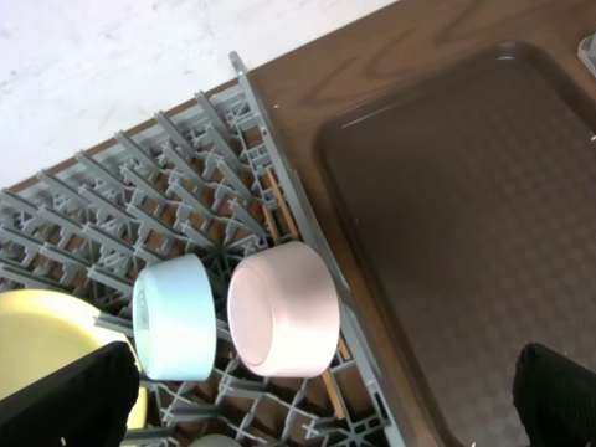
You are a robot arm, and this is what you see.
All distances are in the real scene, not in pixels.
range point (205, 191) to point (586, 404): 47.7 cm
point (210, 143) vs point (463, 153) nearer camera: Point (463, 153)
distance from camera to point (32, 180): 62.3 cm
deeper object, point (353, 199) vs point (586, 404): Point (353, 199)
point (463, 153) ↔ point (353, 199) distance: 13.4 cm
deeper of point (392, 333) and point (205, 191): Point (205, 191)
